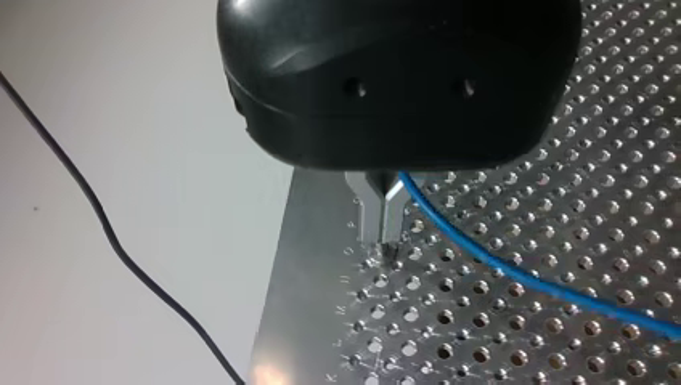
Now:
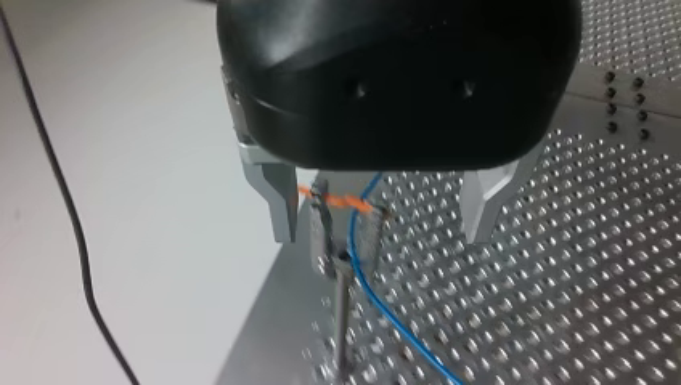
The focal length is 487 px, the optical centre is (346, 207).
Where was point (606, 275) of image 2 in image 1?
[641, 98]
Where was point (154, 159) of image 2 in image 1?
[142, 106]
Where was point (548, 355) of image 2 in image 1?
[597, 194]
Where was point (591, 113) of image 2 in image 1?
out of view
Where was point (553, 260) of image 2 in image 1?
[582, 98]
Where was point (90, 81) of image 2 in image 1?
[52, 44]
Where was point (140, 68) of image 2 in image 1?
[98, 16]
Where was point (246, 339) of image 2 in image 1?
[287, 255]
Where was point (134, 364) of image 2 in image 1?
[185, 306]
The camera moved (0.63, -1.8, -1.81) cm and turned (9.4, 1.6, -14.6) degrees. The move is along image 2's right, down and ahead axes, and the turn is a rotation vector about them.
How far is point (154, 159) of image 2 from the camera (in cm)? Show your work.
In image 1: (142, 106)
Lens distortion: small
With the camera's turn undone = (142, 106) rotated by (-9.4, -1.6, 14.6) degrees = (154, 137)
Shift in y = 137 − 159 = -22 px
Pixels from centre = 137 − 207 = -70 px
Depth = (focal length × move down − pixels from centre × move ahead) / shift = (487 × (-1.8) − (-70) × (-1.81)) / (-22) = (-876.6 − 126.7) / (-22) = -1003.3 / (-22) = 45.6 cm
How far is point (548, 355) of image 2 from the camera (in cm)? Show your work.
In image 1: (597, 194)
Lens distortion: small
With the camera's turn undone = (597, 194) rotated by (-9.4, -1.6, 14.6) degrees = (570, 336)
Shift in x = 570 − 548 = 22 px
Pixels from centre = 570 − 346 = 224 px
Depth = (focal length × move right − pixels from centre × move ahead) / shift = (487 × 0.63 − 224 × (-1.81)) / 22 = (306.81 − (-405.44)) / 22 = 712.25 / 22 = 32.4 cm
